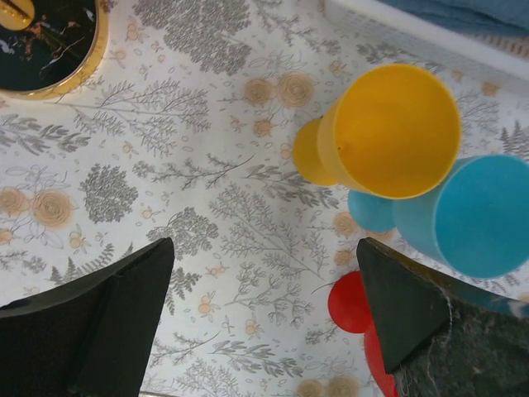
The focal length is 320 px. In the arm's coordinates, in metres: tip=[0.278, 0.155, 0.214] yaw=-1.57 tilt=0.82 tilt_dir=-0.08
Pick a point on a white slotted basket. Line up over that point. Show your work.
White slotted basket: at (478, 57)
Going straight down, the gripper lands at: (251, 207)
Gap right in the image ≈ 0.185 m
Gap up in the image ≈ 0.132 m
Image right, in the arm's axes = (cos(yaw), sin(yaw)) = (cos(-1.57), sin(-1.57)) = (0.001, -1.000)
Image up, in the arm's axes = (-sin(yaw), cos(yaw)) = (1.000, 0.001)
Move = gap right * image right + gap up * image up = 0.185 * (0.001, -1.000) + 0.132 * (1.000, 0.001) = (0.132, -0.185) m
Goal = tip + move = (0.278, 0.155) + (0.132, -0.185) = (0.410, -0.030) m
Length of the move = sqrt(0.132^2 + (-0.185)^2) = 0.227 m
Already lined up (within 0.02 m)? 0.227 >= 0.02, so no
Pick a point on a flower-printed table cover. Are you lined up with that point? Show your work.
Flower-printed table cover: at (171, 144)
Going straight down, the gripper lands at: (251, 207)
Gap right in the image ≈ -0.086 m
Gap up in the image ≈ 0.068 m
Image right, in the arm's axes = (cos(yaw), sin(yaw)) = (cos(-1.57), sin(-1.57)) = (0.001, -1.000)
Image up, in the arm's axes = (-sin(yaw), cos(yaw)) = (1.000, 0.001)
Move = gap right * image right + gap up * image up = -0.086 * (0.001, -1.000) + 0.068 * (1.000, 0.001) = (0.068, 0.086) m
Goal = tip + move = (0.278, 0.155) + (0.068, 0.086) = (0.346, 0.241) m
Length of the move = sqrt(0.068^2 + 0.086^2) = 0.110 m
Lined up (within 0.02 m)? 0.110 >= 0.02, so no
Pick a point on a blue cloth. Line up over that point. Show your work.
Blue cloth: at (478, 16)
Going straight down, the gripper lands at: (251, 207)
Gap right in the image ≈ 0.239 m
Gap up in the image ≈ 0.203 m
Image right, in the arm's axes = (cos(yaw), sin(yaw)) = (cos(-1.57), sin(-1.57)) = (0.001, -1.000)
Image up, in the arm's axes = (-sin(yaw), cos(yaw)) = (1.000, 0.001)
Move = gap right * image right + gap up * image up = 0.239 * (0.001, -1.000) + 0.203 * (1.000, 0.001) = (0.203, -0.239) m
Goal = tip + move = (0.278, 0.155) + (0.203, -0.239) = (0.481, -0.084) m
Length of the move = sqrt(0.203^2 + (-0.239)^2) = 0.314 m
Already lined up (within 0.02 m)? 0.314 >= 0.02, so no
